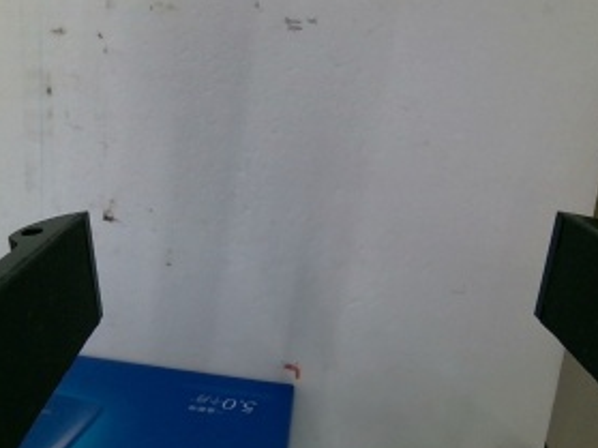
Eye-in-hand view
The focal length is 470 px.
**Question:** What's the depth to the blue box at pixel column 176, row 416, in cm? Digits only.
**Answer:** 23.0

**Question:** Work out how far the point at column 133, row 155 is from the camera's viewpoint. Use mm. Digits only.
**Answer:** 251

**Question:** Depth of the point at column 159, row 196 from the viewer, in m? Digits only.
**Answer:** 0.254

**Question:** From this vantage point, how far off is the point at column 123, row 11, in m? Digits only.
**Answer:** 0.239

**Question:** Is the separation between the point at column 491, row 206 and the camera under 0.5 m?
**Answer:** yes

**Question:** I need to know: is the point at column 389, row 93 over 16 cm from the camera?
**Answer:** yes

